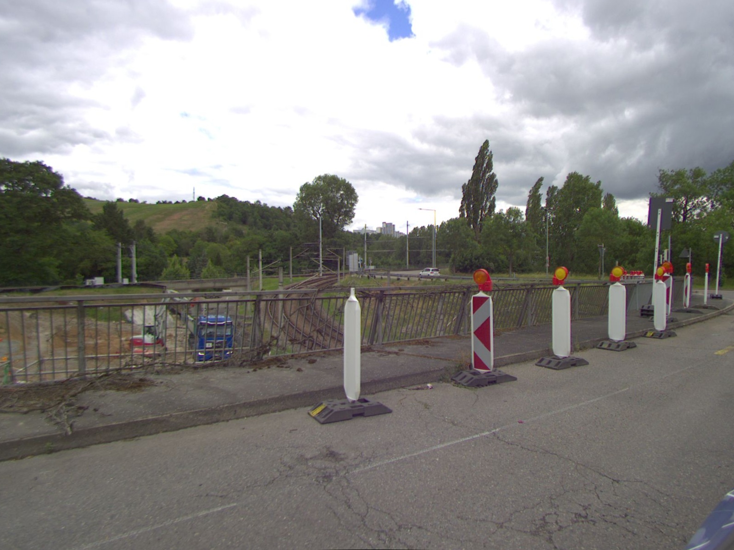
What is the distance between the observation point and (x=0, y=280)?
71308mm

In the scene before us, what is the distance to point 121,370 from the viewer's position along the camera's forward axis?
1314 inches

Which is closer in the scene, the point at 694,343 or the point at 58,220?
the point at 694,343

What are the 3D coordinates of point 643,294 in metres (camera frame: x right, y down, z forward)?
(9.35, 0.62, 15.19)

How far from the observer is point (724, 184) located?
65368mm

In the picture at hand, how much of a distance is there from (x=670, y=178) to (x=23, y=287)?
101218 mm

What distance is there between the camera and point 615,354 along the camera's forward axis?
315 inches

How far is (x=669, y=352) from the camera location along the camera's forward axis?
8.21 metres

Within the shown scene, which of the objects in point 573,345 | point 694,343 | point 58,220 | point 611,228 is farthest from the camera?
point 58,220

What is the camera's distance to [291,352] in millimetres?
32996

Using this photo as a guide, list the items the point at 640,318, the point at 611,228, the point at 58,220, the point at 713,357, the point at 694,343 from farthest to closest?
the point at 58,220, the point at 611,228, the point at 640,318, the point at 694,343, the point at 713,357

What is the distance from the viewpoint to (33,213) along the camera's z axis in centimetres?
6802

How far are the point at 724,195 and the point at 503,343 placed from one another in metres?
67.7

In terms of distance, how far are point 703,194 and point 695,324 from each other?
6262 cm

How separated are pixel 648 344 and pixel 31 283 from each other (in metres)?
88.7

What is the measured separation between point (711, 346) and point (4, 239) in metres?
91.7

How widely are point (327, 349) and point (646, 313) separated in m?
25.7

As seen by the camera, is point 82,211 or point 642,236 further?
point 82,211

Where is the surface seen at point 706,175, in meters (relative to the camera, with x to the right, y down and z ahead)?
(48.64, -13.69, 63.93)

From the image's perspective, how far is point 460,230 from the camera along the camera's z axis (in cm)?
6916

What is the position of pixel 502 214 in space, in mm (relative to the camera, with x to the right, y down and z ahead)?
(18440, -7894, 61441)

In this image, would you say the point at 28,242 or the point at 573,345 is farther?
the point at 28,242

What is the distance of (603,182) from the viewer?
78255 mm
